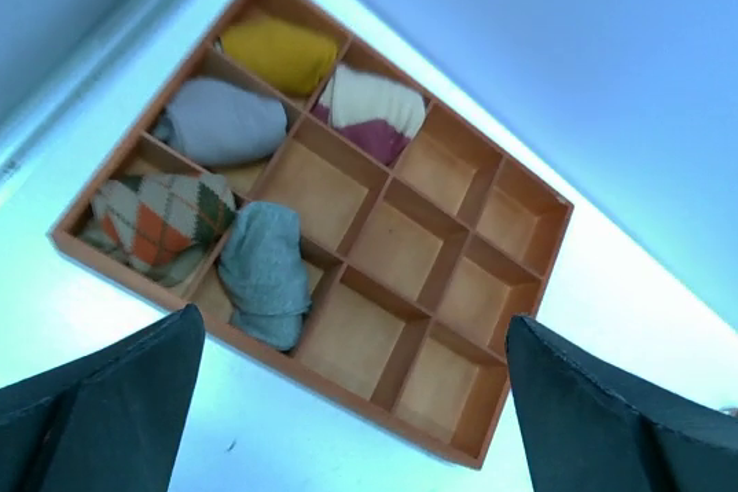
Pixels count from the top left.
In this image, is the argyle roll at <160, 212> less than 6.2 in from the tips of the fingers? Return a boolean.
false

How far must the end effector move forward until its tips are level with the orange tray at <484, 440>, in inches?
3.2 in

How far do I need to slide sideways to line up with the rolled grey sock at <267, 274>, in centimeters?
7.0 cm left

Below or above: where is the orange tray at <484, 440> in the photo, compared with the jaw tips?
below

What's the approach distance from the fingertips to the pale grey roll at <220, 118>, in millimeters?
233 mm

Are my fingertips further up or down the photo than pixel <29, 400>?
up

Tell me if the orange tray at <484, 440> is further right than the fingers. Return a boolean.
true

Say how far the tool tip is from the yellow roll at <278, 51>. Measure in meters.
0.317 m

